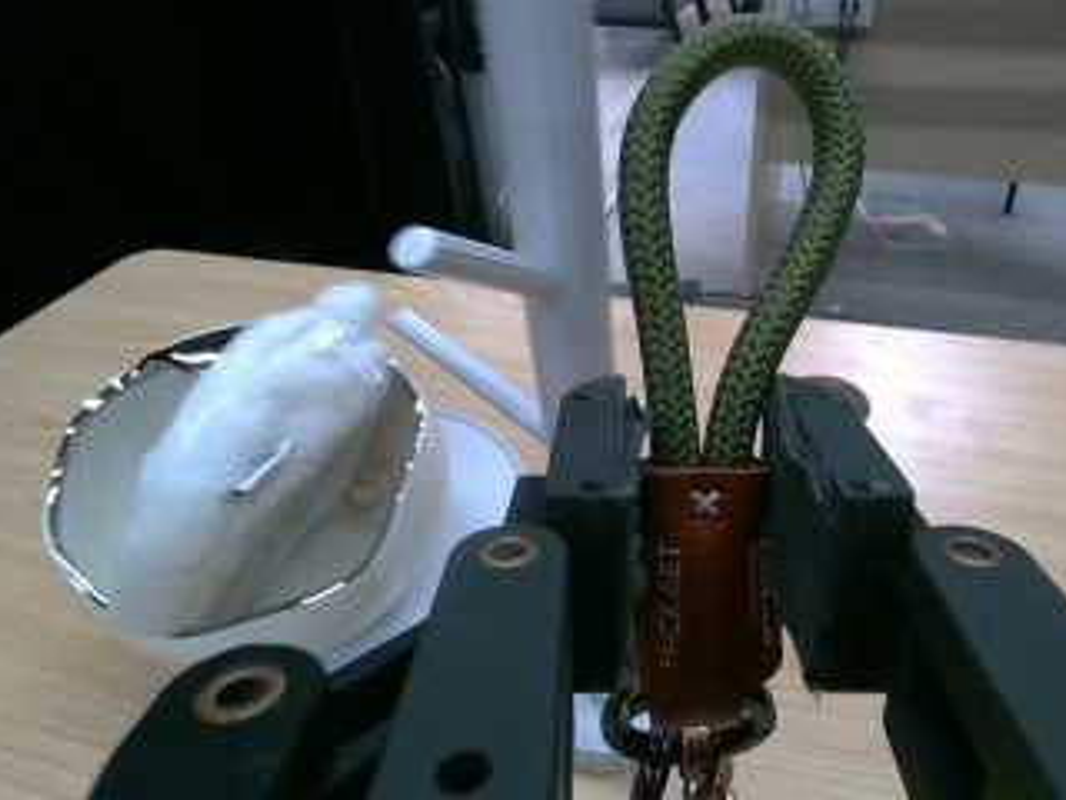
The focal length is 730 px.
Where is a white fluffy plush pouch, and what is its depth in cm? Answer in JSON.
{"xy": [254, 455], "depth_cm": 20.6}
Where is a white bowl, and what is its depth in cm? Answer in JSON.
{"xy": [381, 548], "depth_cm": 24.6}
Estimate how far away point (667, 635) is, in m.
0.09
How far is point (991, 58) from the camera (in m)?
1.25
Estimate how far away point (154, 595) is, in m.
0.21
